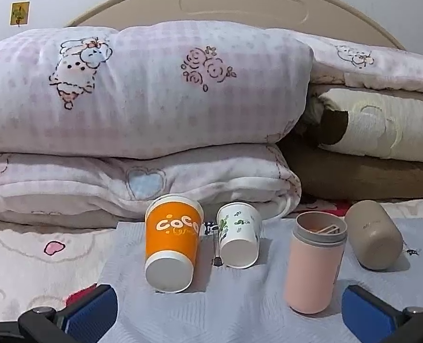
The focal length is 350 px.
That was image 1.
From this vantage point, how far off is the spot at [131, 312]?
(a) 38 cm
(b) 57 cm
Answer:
a
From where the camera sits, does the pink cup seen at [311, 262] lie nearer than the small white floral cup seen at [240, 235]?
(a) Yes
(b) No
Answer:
a
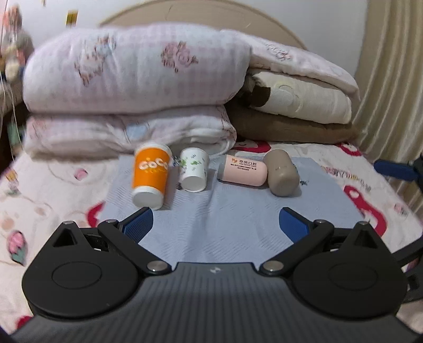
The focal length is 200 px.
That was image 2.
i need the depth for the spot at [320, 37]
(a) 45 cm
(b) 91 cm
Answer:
b
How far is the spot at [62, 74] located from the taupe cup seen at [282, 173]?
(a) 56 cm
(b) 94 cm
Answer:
a
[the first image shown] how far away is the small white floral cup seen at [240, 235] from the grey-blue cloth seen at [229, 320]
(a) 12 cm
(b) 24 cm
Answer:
a
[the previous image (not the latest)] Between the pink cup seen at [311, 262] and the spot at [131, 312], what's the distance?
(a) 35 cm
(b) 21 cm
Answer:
b
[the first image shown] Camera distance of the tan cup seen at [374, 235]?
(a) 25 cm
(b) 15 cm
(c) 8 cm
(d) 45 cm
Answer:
d
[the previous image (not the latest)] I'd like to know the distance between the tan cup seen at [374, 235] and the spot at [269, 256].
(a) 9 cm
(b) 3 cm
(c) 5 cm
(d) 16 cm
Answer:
d
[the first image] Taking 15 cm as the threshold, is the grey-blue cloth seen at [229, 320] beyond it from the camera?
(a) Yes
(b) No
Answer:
a
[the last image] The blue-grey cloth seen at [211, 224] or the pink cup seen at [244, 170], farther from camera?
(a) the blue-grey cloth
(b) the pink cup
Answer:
b
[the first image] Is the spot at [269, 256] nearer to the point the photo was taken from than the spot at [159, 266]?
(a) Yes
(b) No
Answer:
b
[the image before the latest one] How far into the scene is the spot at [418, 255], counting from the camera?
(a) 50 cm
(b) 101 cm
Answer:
a
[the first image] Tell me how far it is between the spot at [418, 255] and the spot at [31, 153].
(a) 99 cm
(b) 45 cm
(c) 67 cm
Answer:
c
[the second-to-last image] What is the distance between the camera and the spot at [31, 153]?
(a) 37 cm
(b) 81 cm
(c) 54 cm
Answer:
c
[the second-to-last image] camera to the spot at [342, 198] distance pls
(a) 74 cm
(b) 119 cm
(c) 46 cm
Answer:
a
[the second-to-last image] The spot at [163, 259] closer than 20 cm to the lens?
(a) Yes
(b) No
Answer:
b
